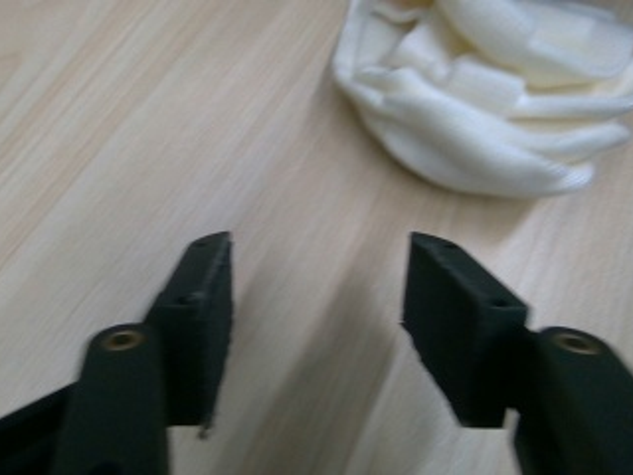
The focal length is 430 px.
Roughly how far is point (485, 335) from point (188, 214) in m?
0.089

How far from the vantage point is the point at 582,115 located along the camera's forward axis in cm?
12.6

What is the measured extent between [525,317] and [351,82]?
93 mm

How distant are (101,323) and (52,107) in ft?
0.245

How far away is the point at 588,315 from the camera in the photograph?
12.9 cm

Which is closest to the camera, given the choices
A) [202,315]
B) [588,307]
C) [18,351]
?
[202,315]

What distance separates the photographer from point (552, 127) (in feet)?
0.413

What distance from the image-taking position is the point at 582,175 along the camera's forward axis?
12.5cm

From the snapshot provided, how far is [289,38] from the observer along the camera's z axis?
0.154m

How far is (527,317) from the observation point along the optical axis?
0.070m

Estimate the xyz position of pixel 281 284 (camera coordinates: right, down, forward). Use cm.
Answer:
(-1.0, 1.3, 12.2)

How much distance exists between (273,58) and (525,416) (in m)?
0.131

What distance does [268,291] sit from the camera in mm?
121

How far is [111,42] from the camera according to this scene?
0.145 m

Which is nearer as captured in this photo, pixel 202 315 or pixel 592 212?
pixel 202 315

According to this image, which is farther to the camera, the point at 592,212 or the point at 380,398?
the point at 592,212

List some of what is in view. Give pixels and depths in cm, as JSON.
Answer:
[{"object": "cloth", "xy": [497, 94], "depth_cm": 12.2}]

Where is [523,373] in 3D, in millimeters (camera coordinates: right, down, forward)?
(32, 21, 69)
